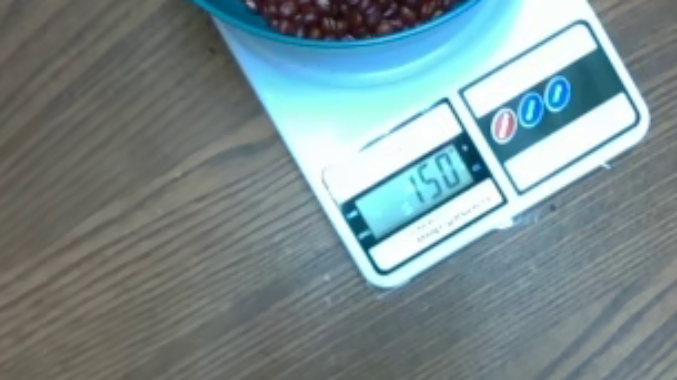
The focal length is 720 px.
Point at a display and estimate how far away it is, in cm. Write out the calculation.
Location: (438, 178)
Opposite edges: (367, 220), (462, 163)
Size in the image = √((462 - 367)² + (220 - 163)²) = 111 px
Real size ≈ 5.1 cm
Depth = focal length × real size / size in the image = 720 × 5.1 / 111 = 33.1 cm
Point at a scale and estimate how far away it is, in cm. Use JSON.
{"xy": [442, 125], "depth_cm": 33.0}
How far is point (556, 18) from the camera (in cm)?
33.2
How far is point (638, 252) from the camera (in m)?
0.345
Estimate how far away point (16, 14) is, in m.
0.357
